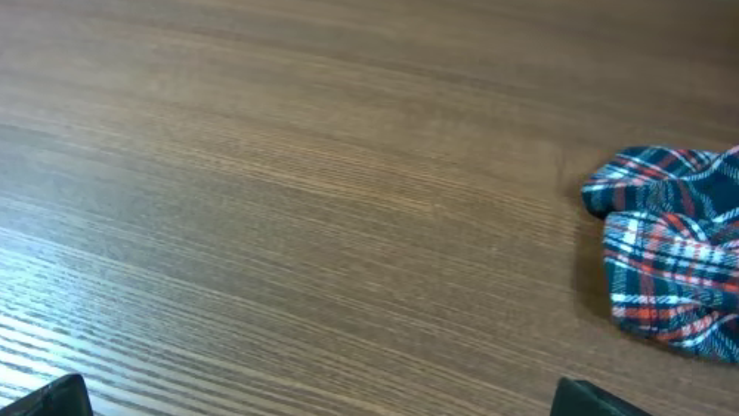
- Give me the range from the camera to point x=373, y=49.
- Roughly 42 cm from the viewpoint.
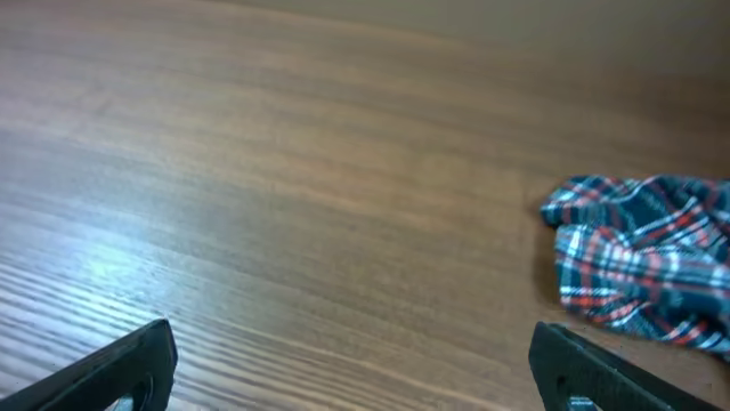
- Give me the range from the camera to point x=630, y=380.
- Roughly 6 cm from the viewpoint.
